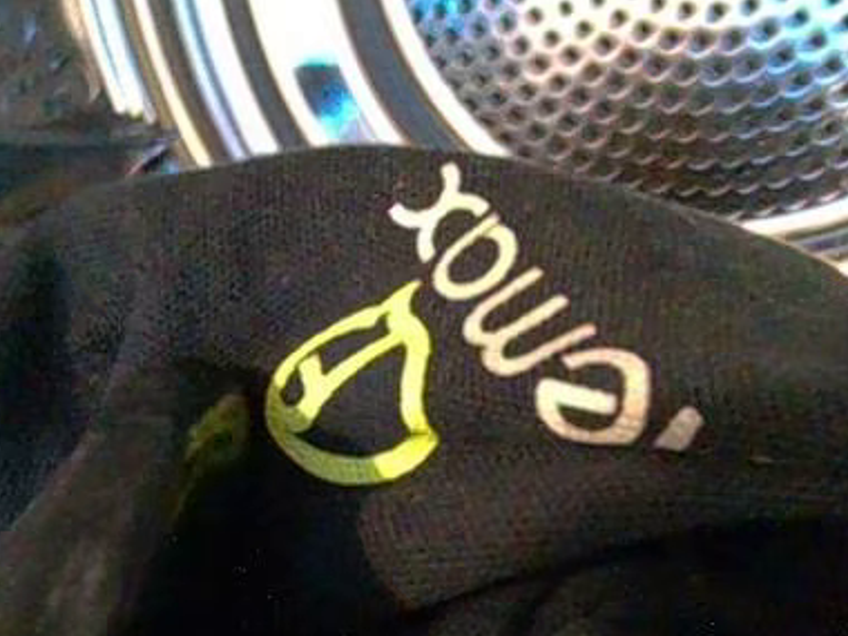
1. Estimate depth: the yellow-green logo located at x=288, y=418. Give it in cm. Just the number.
9.4
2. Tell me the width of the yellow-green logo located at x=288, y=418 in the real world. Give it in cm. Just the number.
1.7
